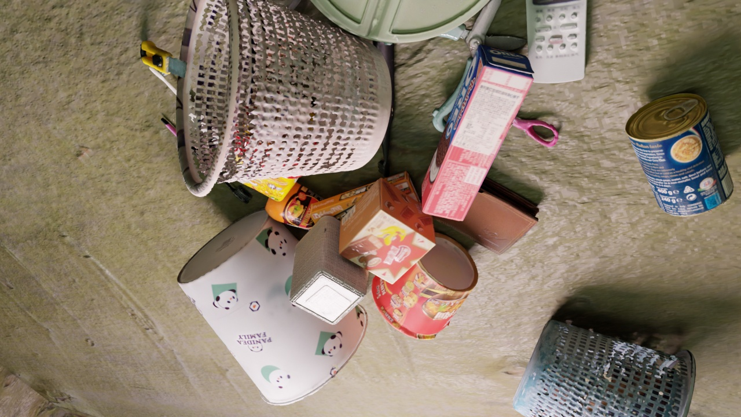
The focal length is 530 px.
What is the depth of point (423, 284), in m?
0.737
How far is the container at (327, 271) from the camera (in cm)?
74.3
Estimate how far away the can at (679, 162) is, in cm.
56.2
